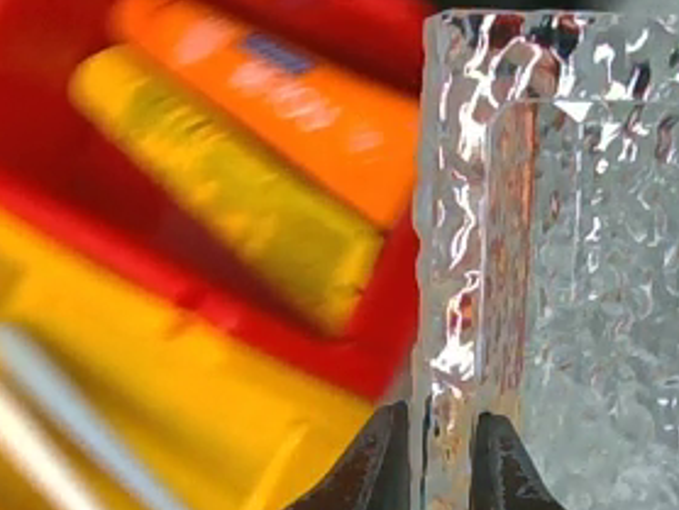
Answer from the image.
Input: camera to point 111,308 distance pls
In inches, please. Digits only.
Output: 12.5
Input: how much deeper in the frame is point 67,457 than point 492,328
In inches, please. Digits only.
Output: 9.3
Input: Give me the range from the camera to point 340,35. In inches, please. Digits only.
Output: 13.5
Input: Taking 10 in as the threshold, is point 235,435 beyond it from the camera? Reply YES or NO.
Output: YES.
